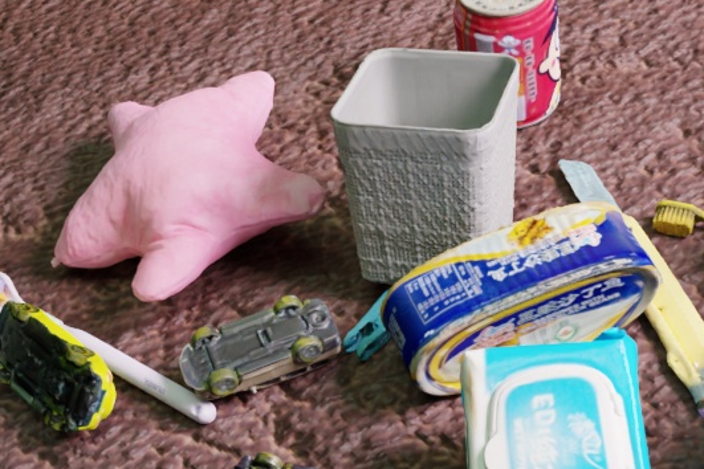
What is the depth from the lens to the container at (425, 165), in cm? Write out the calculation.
Opposite edges: (389, 47), (389, 284)
True size across the view ≈ 13.7 cm
Size in pixels = 284 − 47 = 237 px
Focal length ≈ 1220 px
Depth = focal length × true size ÷ size in pixels = 1220 × 13.7 ÷ 237 = 70.5 cm
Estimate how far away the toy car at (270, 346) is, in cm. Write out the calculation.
Opposite edges: (181, 377), (333, 319)
True size across the view ≈ 9.2 cm
Size in pixels = √((333 − 181)² + (377 − 319)²) = 163 px
Depth = focal length × true size ÷ size in pixels = 1220 × 9.2 ÷ 163 = 68.9 cm
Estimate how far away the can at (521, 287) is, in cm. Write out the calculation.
Opposite edges: (347, 351), (633, 233)
True size across the view ≈ 16.9 cm
Size in pixels = √((633 − 347)² + (351 − 233)²) = 309 px
Depth = focal length × true size ÷ size in pixels = 1220 × 16.9 ÷ 309 = 66.7 cm
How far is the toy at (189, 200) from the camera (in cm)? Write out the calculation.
Opposite edges: (53, 263), (272, 161)
True size across the view ≈ 15.4 cm
Size in pixels = √((272 − 53)² + (263 − 161)²) = 242 px
Depth = focal length × true size ÷ size in pixels = 1220 × 15.4 ÷ 242 = 77.6 cm
